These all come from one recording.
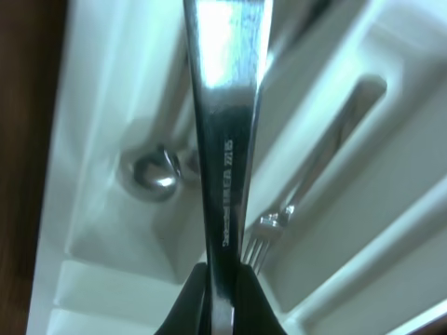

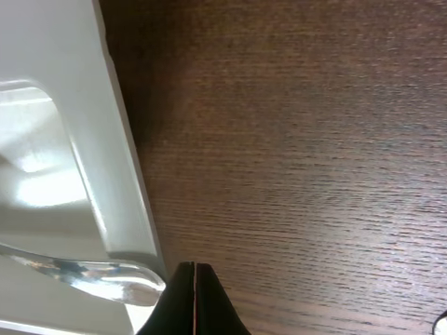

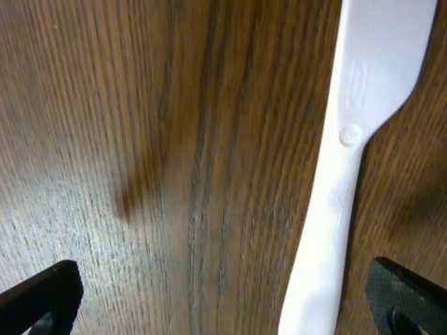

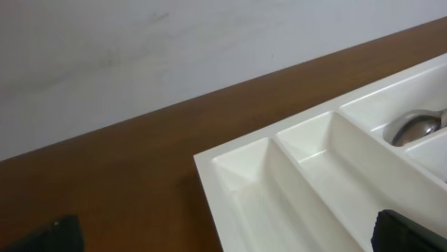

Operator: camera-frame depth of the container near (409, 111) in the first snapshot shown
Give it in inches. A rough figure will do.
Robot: Along the camera's viewing axis, the container near (409, 111) in the first snapshot shown is 8 in out.
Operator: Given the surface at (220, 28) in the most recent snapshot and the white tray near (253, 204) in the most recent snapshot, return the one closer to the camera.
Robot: Depth-wise, of the surface at (220, 28) in the most recent snapshot and the white tray near (253, 204) in the most recent snapshot, the nearer is the white tray near (253, 204) in the most recent snapshot.
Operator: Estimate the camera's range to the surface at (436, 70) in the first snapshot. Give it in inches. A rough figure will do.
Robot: Relative to the camera, the surface at (436, 70) in the first snapshot sits at a depth of 7 in.
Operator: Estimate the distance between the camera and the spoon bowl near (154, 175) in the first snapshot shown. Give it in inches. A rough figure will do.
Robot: The distance from the camera to the spoon bowl near (154, 175) in the first snapshot shown is 9 in.
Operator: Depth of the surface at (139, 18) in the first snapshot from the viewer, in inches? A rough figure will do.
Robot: In camera coordinates, the surface at (139, 18) in the first snapshot has a depth of 7 in.
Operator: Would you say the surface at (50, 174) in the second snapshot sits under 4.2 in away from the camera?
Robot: Nope.
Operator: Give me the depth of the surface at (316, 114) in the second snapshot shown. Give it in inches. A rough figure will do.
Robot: From the lens, the surface at (316, 114) in the second snapshot shown is about 4 in away.
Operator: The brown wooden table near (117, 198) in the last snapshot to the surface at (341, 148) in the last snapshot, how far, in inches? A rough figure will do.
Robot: The straight-line distance between the brown wooden table near (117, 198) in the last snapshot and the surface at (341, 148) in the last snapshot is 12 in.
